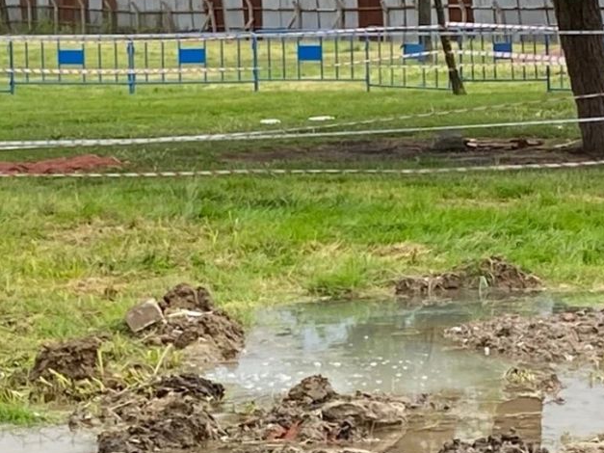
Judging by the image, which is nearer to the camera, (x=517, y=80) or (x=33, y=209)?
(x=33, y=209)

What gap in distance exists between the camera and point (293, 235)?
11.4 meters

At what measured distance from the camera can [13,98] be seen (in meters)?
26.6

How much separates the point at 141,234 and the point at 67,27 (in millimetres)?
43589

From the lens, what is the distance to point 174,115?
22.7m

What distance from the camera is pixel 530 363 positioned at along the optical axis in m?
8.13

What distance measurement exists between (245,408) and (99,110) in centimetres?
1677

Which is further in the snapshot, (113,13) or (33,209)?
(113,13)

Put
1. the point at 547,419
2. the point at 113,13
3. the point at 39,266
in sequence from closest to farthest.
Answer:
1. the point at 547,419
2. the point at 39,266
3. the point at 113,13

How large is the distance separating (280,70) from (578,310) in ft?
81.5

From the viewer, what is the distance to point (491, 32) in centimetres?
2395

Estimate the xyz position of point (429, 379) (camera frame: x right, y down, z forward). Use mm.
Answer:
(600, 721, 7914)

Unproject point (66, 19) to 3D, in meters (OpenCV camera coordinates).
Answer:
(-7.62, -6.70, 54.49)

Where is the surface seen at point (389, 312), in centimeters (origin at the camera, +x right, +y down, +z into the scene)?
(50, 49, 947)

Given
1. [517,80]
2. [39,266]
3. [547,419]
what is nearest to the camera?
[547,419]

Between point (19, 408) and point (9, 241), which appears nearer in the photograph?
point (19, 408)

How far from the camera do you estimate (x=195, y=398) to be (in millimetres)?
7305

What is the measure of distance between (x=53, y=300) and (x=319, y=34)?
12.5 meters

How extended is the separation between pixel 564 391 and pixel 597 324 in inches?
45.5

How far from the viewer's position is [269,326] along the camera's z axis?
9155 millimetres

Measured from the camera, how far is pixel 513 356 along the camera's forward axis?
830 cm

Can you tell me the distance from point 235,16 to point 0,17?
28.3ft

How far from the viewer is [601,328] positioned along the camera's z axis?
8612 millimetres
